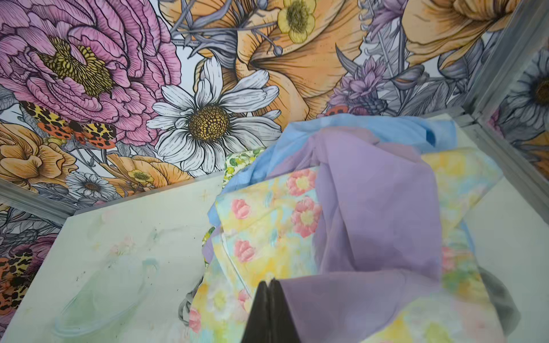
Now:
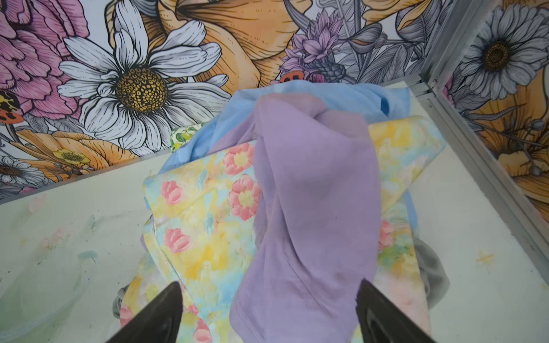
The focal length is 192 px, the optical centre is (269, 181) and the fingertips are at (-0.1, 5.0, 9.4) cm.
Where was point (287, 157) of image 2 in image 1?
[350, 180]
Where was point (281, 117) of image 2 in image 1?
[345, 149]
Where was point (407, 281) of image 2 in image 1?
[477, 305]
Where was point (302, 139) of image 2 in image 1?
[366, 167]
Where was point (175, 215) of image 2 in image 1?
[242, 229]
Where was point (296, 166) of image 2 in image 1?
[359, 188]
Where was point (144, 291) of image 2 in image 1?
[212, 296]
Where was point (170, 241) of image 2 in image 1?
[239, 251]
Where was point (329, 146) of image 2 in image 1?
[391, 174]
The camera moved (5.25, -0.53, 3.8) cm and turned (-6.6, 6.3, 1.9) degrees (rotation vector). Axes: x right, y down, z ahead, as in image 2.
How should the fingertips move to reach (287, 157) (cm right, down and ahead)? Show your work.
In image 1: (350, 180)
Lens distortion: small
Without the rotation = (350, 180) rotated by (6.6, -6.3, -1.9) degrees = (326, 156)
Shift in x = 326 - 287 = 39 px
Pixels from centre = 326 - 269 = 57 px
Depth = (focal length × move right - pixels from centre × move ahead) / shift = (192 × 5.25 - 57 × 3.8) / 39 = (1008 - 216.6) / 39 = 791.4 / 39 = 20.3 cm
Right of the camera ≈ 2.0 cm
Down from the camera ≈ -2.4 cm
From the fingertips = (right, down, depth) - fingertips = (2.0, -2.4, 20.3) - (-0.1, 5.0, 9.4) = (2.1, -7.4, 10.9) cm
Would closing now pinch that exact spot? no
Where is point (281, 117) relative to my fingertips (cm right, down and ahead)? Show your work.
In image 1: (345, 149)
Lens distortion: small
Without the rotation = (345, 149) rotated by (6.6, -6.3, -1.9) degrees = (322, 125)
Shift in x = 322 - 281 = 41 px
Pixels from centre = 322 - 269 = 53 px
Depth = (focal length × move right - pixels from centre × move ahead) / shift = (192 × 5.25 - 53 × 3.8) / 41 = (1008 - 201.4) / 41 = 806.6 / 41 = 19.7 cm
Right of the camera ≈ 1.3 cm
Down from the camera ≈ -6.1 cm
From the fingertips = (right, down, depth) - fingertips = (1.3, -6.1, 19.7) - (-0.1, 5.0, 9.4) = (1.4, -11.1, 10.3) cm
Would closing now pinch that exact spot? no
